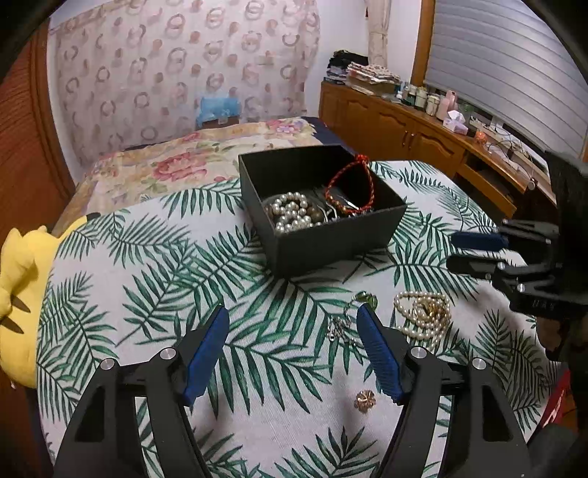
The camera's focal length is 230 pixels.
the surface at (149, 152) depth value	975 mm
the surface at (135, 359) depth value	132 mm
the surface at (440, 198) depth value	308 mm
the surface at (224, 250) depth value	210 mm
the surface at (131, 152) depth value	950 mm
